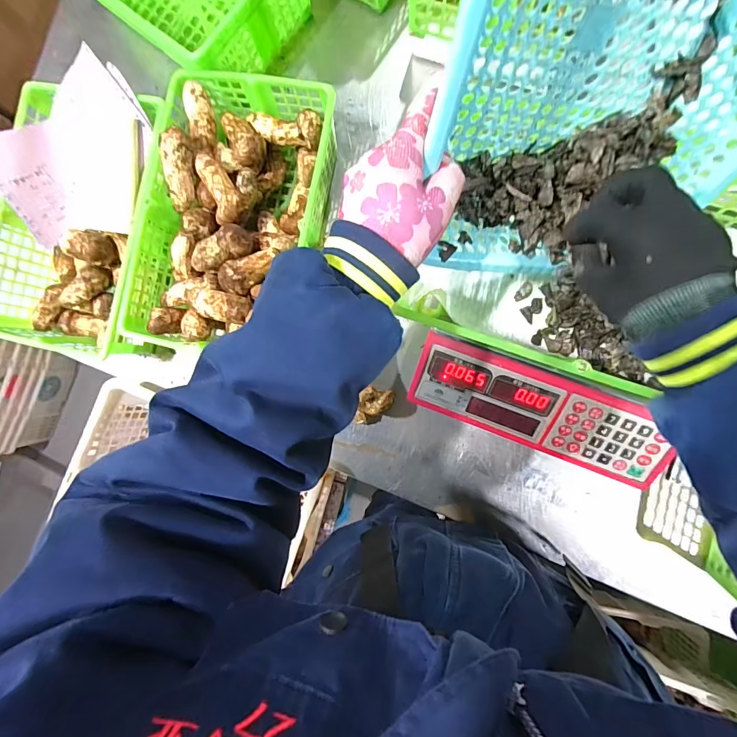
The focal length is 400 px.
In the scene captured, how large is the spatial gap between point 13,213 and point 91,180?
110mm

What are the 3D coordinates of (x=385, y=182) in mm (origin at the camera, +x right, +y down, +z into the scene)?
(11, -115, 248)

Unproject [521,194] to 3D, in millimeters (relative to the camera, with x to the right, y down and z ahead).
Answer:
(128, -146, 338)

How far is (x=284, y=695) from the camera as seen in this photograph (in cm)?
16.5

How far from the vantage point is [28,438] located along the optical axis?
1.412 meters

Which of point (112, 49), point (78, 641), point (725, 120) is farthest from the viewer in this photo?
point (112, 49)

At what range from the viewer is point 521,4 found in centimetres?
24.8

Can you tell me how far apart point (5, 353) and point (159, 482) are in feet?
4.622

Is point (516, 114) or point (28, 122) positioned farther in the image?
point (28, 122)

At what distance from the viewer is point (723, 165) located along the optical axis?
0.904 feet

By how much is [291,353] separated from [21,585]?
0.541ft

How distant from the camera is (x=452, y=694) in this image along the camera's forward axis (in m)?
0.151

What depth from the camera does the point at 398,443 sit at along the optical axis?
21.40 inches

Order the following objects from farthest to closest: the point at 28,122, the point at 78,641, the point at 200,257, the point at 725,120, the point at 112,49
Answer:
the point at 112,49 > the point at 28,122 > the point at 200,257 > the point at 725,120 > the point at 78,641

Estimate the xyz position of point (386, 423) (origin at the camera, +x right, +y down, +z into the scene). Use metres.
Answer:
(0.024, 0.076, 0.549)

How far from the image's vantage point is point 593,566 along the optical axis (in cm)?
50.9

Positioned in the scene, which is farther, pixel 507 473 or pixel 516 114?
pixel 507 473

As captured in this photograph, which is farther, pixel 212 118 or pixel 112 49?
pixel 112 49

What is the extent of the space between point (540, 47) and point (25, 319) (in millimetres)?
730

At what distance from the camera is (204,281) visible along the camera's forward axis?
20.33 inches

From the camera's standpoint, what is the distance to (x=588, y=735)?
6.34 inches

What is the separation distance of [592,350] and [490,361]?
0.104 meters

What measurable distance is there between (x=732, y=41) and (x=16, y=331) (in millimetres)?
804
